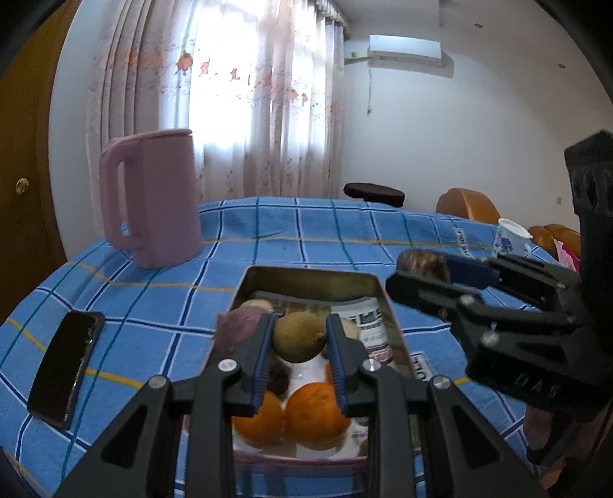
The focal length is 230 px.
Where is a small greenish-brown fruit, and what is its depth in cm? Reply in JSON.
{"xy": [298, 336], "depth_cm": 10.2}
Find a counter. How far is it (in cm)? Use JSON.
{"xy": [154, 298], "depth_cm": 25.7}
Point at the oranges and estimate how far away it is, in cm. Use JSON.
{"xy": [314, 415], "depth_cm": 12.2}
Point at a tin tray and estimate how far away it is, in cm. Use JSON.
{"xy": [314, 276], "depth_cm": 26.5}
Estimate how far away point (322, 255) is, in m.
0.394
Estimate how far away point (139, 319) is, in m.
0.220
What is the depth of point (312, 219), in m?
0.456
